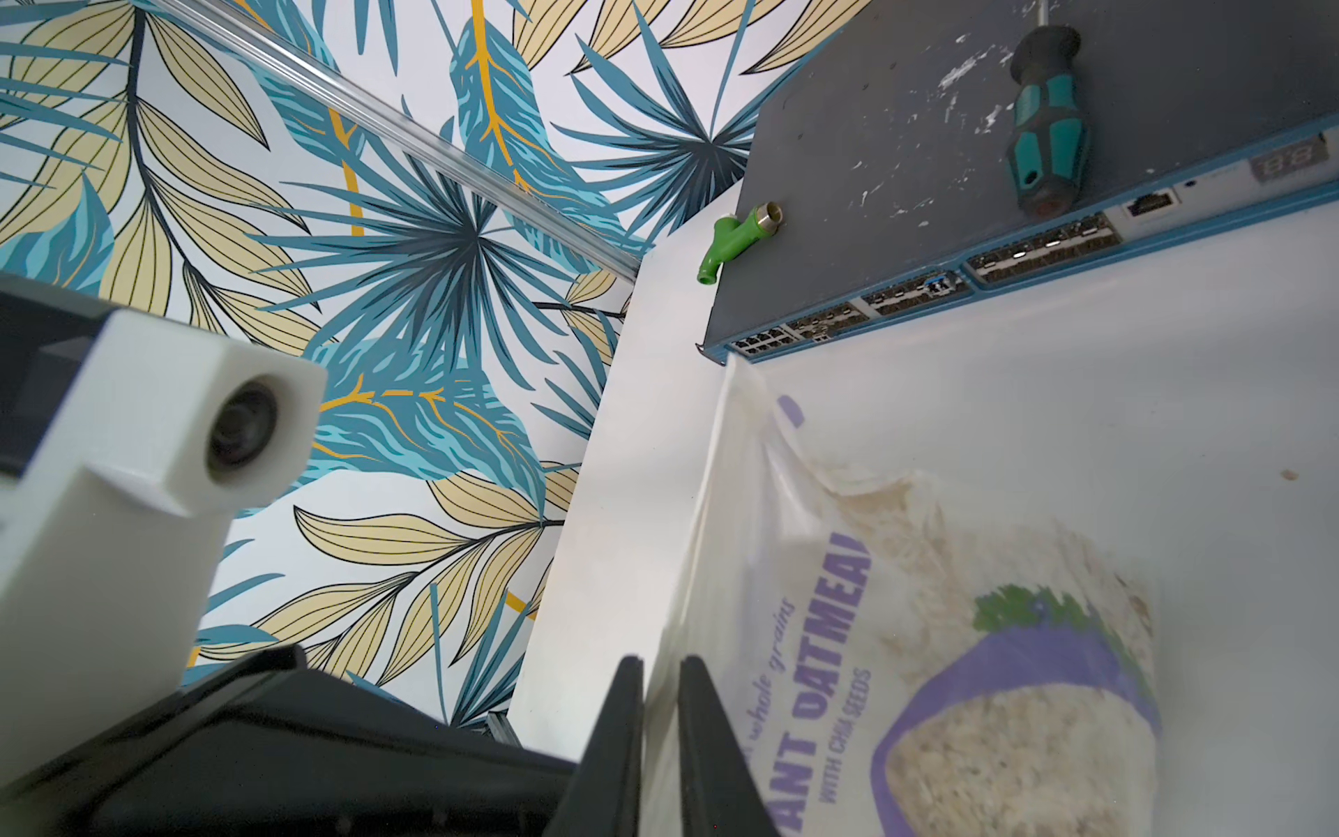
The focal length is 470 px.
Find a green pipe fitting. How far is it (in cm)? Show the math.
Location: (736, 236)
Edges: (701, 264), (774, 203)
Size in the image = √((774 - 701)² + (264 - 203)²) = 95 px
Real size ≈ 9.2 cm
Depth = focal length × real size / size in the image = 470 × 9.2 / 95 = 45.5 cm
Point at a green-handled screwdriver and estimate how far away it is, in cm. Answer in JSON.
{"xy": [1048, 144], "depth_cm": 20.5}
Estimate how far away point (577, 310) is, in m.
0.850
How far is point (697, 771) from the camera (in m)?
0.066
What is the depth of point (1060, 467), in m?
0.222
